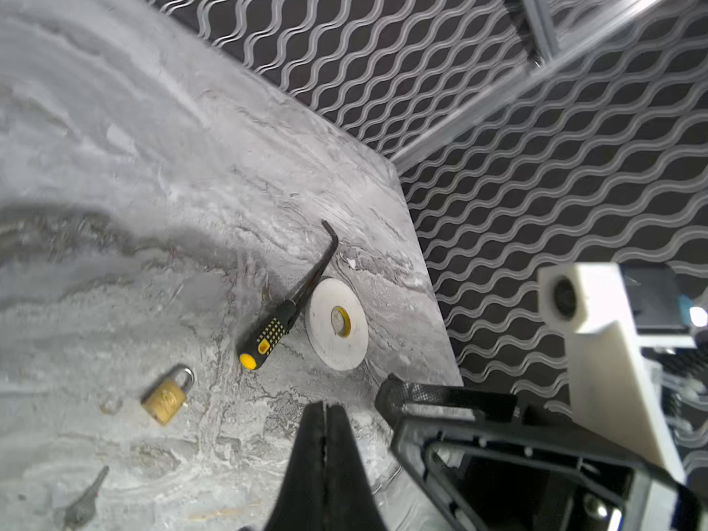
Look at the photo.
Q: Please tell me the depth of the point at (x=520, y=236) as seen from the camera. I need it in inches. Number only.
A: 27.7
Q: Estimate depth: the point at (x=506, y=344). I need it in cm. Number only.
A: 70.5
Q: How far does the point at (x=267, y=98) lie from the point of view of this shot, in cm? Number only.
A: 52.5
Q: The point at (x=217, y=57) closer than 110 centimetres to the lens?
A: yes
